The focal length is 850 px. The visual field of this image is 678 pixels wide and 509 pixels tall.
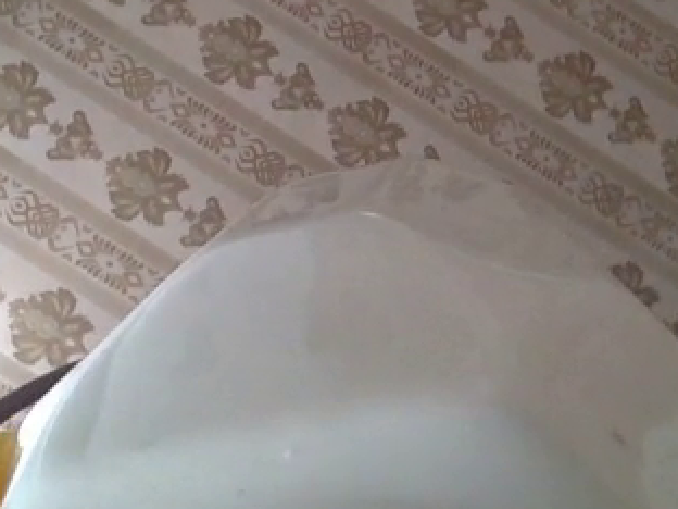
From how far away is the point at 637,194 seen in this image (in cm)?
75.7

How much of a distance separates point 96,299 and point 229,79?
0.217 metres

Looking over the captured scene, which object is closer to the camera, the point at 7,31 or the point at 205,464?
the point at 205,464

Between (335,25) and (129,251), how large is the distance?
10.44 inches

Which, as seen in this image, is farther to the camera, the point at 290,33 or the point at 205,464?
the point at 290,33

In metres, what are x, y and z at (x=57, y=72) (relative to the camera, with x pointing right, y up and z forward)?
(-0.241, 0.156, 0.720)

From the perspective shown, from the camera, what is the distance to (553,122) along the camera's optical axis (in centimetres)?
75.2

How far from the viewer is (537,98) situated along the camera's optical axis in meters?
0.751

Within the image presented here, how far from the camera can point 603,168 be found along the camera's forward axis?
29.71 inches

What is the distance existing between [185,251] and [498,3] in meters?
0.355

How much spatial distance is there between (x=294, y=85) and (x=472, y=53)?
16.3 cm

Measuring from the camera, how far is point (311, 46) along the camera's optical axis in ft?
2.420

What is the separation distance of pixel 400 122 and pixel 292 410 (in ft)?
2.224

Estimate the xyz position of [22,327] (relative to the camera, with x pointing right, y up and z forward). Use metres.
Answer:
(-0.261, -0.059, 0.717)

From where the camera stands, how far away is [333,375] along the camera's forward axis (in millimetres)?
82

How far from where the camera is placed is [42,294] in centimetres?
71.9

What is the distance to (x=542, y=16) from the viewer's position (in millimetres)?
752

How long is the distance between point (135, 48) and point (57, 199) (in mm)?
144

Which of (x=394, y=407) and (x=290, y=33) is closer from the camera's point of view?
(x=394, y=407)

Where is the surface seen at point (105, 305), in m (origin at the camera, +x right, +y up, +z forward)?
(-0.195, -0.041, 0.722)

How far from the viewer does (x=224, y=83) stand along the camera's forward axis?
73.2 centimetres
